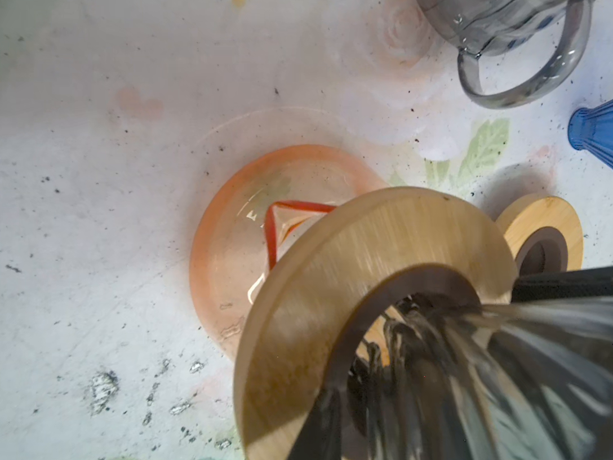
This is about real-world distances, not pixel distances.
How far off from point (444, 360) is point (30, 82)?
0.546 feet

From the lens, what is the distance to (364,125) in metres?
0.200

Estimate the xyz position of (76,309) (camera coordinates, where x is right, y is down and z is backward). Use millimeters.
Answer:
(-90, 29, -180)

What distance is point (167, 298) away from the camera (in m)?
0.191

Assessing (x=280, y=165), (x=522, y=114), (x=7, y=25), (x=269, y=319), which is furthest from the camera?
(x=522, y=114)

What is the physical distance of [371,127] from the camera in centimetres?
20.1

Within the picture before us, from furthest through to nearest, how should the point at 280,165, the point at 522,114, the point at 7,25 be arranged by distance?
the point at 522,114, the point at 280,165, the point at 7,25

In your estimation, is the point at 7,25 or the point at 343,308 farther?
the point at 7,25

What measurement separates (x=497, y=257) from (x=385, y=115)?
108 millimetres

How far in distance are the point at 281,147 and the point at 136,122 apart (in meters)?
0.060

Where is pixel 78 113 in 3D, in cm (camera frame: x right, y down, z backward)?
(-8.4, -4.3, -16.1)

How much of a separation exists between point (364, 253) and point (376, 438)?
0.147ft

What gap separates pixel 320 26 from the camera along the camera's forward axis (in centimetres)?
17.9

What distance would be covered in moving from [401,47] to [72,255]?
17.6 centimetres

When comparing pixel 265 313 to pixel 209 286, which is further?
pixel 209 286

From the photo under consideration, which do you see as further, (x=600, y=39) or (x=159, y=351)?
(x=600, y=39)

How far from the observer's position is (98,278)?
0.180 m

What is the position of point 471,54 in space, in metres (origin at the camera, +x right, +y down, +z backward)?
(0.088, -0.088, -0.184)

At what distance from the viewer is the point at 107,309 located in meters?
0.184

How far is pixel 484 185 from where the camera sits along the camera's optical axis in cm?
23.9

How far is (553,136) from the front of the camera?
0.251 metres

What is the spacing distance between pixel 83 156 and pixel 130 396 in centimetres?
10.2

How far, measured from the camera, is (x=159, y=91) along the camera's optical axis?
0.167m
